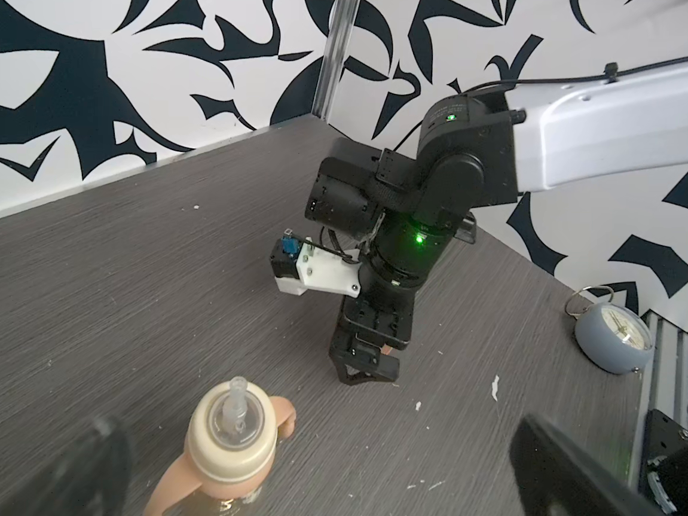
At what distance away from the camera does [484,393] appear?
509 millimetres

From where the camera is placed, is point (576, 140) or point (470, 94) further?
point (470, 94)

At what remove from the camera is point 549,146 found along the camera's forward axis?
0.831ft

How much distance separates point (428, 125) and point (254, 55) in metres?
0.519

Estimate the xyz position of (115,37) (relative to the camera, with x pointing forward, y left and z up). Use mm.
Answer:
(477, 301, 271)

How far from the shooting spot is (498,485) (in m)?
0.438

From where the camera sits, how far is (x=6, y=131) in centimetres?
44.2

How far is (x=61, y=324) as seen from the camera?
15.91 inches

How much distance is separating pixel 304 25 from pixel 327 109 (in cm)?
21.9

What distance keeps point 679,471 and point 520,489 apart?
0.494 meters

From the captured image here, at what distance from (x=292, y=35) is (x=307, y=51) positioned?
2.74 inches

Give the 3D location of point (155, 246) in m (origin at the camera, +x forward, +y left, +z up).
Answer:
(0.509, 0.248, 0.017)

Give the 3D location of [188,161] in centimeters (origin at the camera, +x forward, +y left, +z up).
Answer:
(65.1, 26.6, 15.6)

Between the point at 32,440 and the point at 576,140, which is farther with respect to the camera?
the point at 32,440

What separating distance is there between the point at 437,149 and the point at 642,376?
0.535 meters

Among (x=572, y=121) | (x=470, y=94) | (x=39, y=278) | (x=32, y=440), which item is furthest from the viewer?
(x=39, y=278)

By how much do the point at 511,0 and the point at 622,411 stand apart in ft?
1.935

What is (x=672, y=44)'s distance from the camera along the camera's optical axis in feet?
1.832

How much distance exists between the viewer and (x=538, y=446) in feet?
0.289

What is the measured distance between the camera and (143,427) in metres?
0.368

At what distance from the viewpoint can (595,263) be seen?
74.4 centimetres

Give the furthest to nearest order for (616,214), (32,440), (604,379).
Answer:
(616,214), (604,379), (32,440)

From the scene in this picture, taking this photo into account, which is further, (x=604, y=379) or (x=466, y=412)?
(x=604, y=379)
